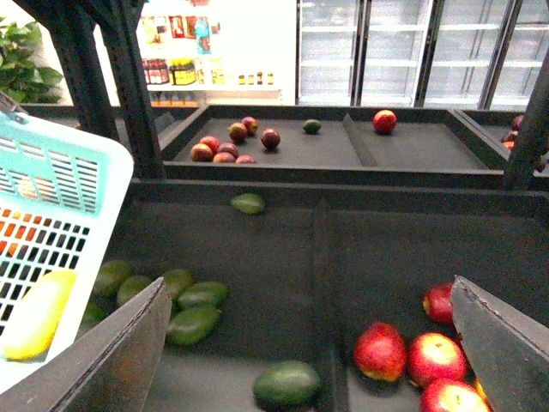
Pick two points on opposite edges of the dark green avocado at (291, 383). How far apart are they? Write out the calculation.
Physical size ≈ 9.9 cm
Endpoints: (253, 394), (319, 376)
Size in the image = √((319 − 253)² + (394 − 376)²) = 68 px
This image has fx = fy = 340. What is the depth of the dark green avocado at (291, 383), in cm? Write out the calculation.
Depth = focal length × physical size ÷ size in the image = 340 × 9.9 ÷ 68 = 49.5 cm
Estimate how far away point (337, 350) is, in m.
0.55
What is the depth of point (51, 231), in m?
0.52
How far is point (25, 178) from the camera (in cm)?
48.9
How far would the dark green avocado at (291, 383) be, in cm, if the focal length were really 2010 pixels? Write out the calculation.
Depth = focal length × physical size ÷ size in the image = 2010 × 9.9 ÷ 68 = 292.6 cm
